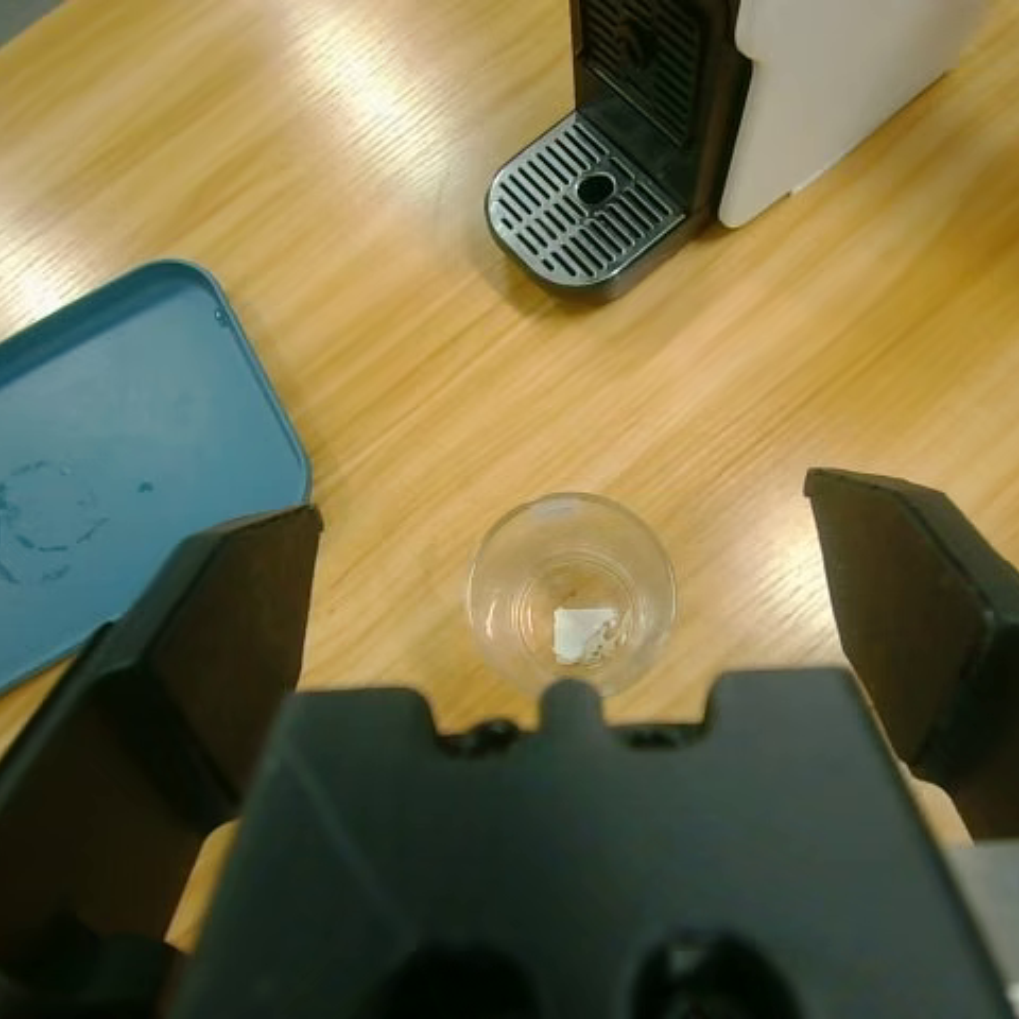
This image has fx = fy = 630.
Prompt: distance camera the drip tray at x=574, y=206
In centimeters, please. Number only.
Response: 30.5

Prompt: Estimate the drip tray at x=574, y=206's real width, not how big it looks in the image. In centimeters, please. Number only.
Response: 8.5

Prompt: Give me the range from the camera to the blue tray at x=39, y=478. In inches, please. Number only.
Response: 12.5

